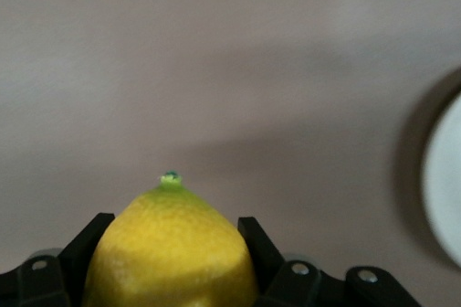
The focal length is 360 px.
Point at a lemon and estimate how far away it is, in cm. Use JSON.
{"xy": [170, 257], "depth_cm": 10.8}
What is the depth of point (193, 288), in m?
0.104
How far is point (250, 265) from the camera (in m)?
0.121
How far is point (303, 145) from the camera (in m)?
0.300
